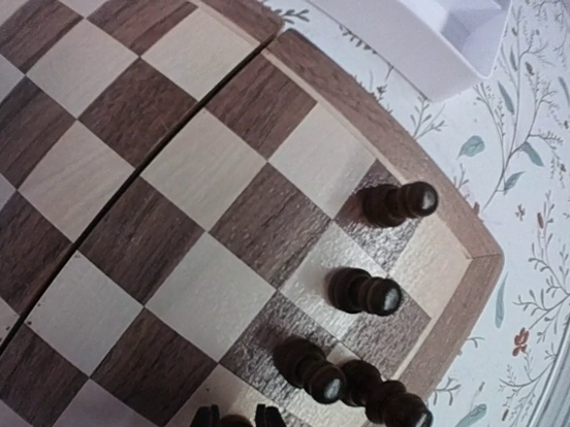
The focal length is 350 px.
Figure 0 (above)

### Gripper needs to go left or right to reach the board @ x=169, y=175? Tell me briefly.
Left!

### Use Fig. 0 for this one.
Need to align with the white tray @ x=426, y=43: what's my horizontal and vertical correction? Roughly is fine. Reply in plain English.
Needs 8 cm right and 11 cm up to point at the white tray @ x=426, y=43.

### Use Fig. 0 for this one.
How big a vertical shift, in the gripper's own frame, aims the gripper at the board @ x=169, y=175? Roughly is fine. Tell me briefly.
The board @ x=169, y=175 is 6 cm up.

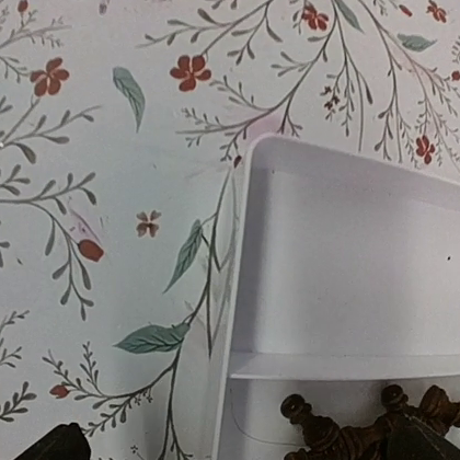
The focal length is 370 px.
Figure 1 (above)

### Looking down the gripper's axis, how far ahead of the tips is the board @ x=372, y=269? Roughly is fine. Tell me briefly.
8 cm more.

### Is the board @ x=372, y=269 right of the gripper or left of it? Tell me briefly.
Going by the photo, right.

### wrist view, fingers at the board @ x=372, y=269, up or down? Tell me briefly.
Head up to aim at the board @ x=372, y=269.

